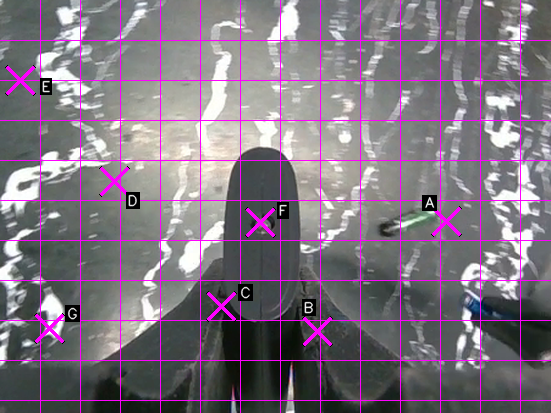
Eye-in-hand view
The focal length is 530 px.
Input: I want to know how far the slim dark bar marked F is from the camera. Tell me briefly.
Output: Approximately 4.0 inches.
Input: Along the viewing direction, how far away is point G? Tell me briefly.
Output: Roughly 12.0 inches from the viewpoint.
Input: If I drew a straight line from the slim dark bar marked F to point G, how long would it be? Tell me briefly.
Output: About 9.9 inches, straight-line.
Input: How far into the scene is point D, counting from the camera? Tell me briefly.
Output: 12.4 inches from the camera.
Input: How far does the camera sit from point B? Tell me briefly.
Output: 3.7 inches.
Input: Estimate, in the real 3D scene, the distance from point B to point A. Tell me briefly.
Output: ~12.8 inches
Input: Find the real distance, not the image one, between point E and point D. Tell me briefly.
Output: That's roughly 3.0 inches.
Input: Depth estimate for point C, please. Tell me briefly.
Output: 4.2 inches from the camera.
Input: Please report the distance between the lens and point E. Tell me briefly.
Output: Maybe 11.7 inches.
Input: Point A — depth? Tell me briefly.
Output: It's about 15.5 inches away.
